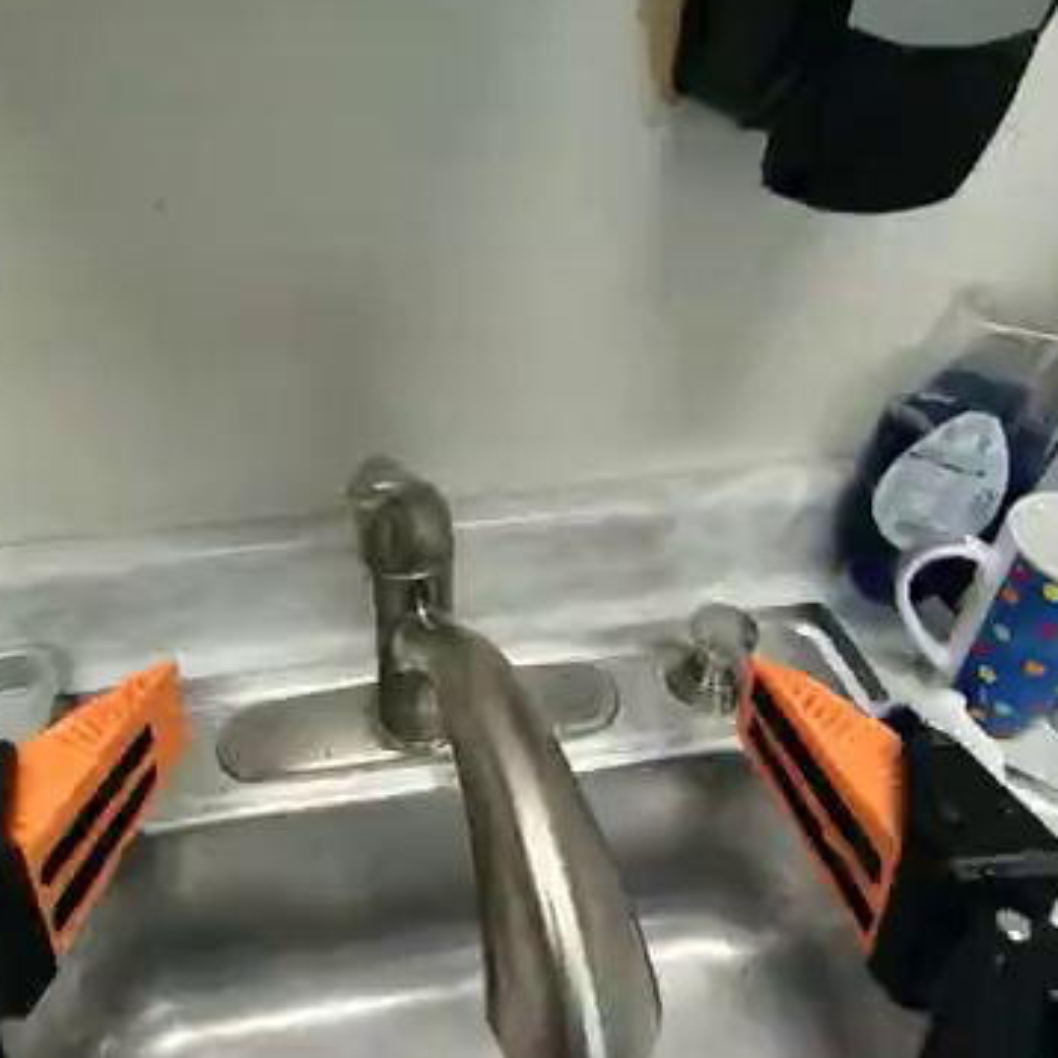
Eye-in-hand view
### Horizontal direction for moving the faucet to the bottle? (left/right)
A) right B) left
A) right

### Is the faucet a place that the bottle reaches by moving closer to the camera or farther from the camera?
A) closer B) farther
A) closer

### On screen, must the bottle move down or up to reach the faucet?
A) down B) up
A) down

